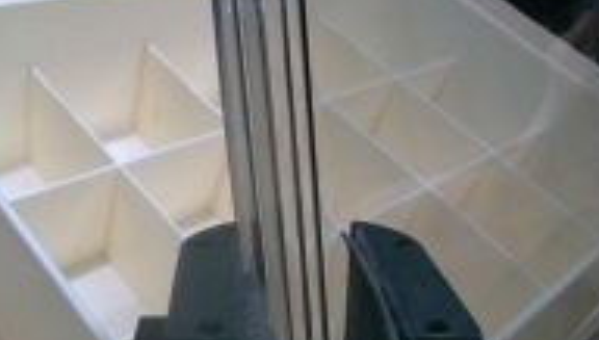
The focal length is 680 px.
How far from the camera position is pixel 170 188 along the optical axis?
27.2 centimetres

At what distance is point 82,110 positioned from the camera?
29.5cm

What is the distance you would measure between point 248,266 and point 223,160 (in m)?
0.200

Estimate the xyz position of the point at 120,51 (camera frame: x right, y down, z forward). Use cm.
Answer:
(-7.9, -5.1, 29.6)

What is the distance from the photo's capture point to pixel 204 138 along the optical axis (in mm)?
267

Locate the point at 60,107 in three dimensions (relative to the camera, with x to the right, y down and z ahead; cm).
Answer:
(-9.2, -2.4, 25.6)

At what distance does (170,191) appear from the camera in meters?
0.273

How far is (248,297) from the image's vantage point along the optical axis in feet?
0.286

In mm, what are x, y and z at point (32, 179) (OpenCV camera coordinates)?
(-114, 4, 279)

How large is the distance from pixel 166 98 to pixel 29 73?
61 mm

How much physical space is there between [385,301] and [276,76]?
32 mm

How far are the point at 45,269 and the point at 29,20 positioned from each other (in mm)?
128

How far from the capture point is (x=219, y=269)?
92mm

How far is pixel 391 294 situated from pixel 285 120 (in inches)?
1.05

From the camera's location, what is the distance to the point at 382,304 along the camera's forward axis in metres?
0.087

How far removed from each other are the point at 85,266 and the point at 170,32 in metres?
0.117

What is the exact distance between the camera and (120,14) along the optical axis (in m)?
0.286

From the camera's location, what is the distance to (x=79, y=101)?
0.957 ft
